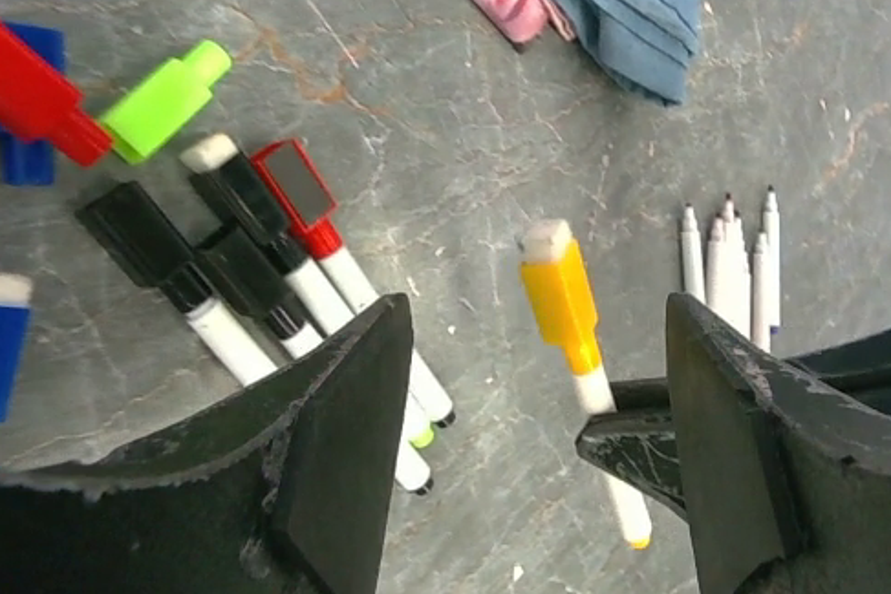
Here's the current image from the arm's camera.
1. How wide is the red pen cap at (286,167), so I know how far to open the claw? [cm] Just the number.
1.3
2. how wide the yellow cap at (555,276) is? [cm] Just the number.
1.5
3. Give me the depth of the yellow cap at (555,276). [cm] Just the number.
16.6
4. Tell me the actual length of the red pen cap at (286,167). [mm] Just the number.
35
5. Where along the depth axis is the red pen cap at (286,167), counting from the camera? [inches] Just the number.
7.5
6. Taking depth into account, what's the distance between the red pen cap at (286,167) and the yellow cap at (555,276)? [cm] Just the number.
8.0
